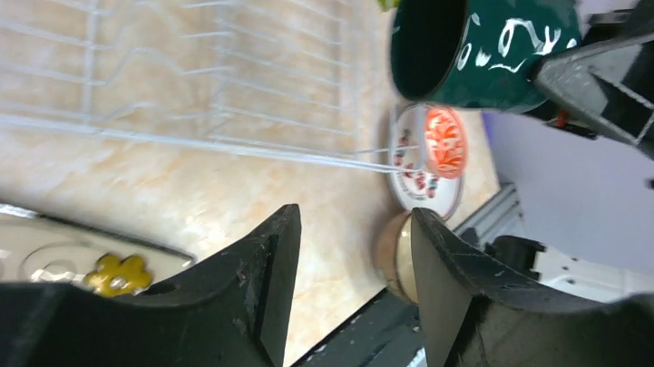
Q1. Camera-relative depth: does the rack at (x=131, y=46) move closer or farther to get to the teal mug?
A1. closer

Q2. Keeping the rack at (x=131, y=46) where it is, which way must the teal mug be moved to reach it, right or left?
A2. left

